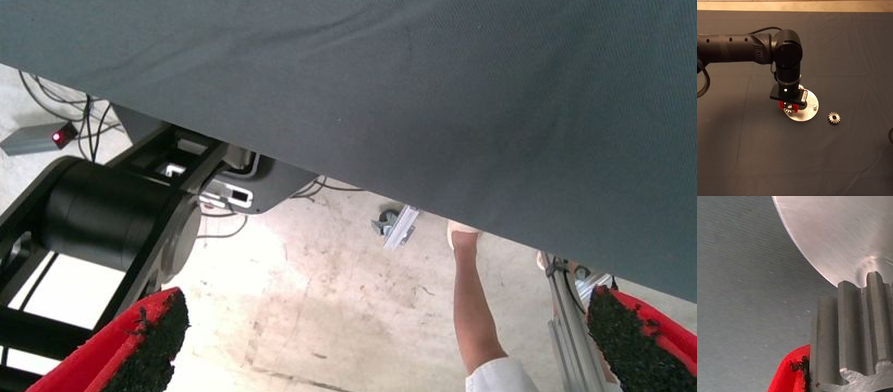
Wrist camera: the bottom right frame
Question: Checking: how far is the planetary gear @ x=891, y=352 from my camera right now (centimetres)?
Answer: Approximately 6.6cm.

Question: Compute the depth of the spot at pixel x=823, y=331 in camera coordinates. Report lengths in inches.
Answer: 3.1in or so.

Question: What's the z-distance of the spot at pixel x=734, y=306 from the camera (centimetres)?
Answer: It's about 14.2cm away.

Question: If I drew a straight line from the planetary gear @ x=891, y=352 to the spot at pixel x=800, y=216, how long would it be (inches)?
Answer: My estimate is 2.4in.

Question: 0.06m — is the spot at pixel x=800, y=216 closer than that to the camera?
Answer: No

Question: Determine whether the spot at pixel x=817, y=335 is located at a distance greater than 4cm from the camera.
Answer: Yes

